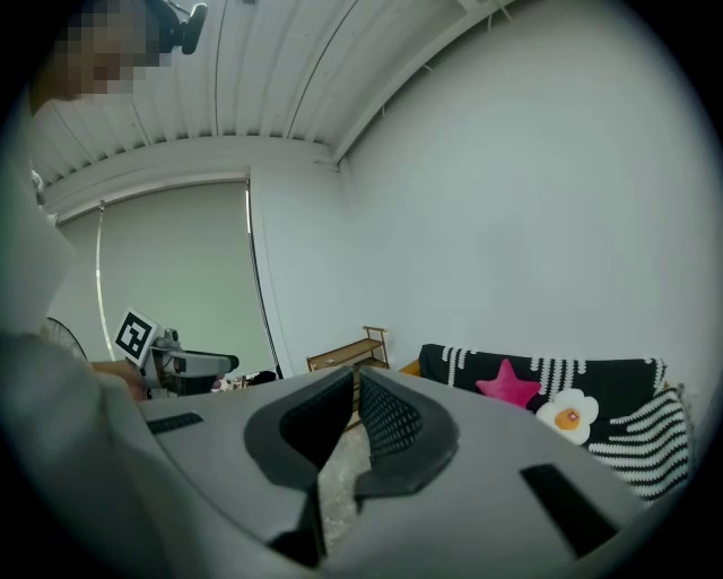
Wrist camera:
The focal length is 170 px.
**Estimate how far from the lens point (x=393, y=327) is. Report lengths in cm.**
167.4 cm.

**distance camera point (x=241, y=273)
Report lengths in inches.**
57.5 in.

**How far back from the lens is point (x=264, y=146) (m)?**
1.502 m.

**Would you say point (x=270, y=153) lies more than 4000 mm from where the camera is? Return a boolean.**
False

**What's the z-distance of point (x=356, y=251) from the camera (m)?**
1.983 m.

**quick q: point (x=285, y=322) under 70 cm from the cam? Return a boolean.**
False

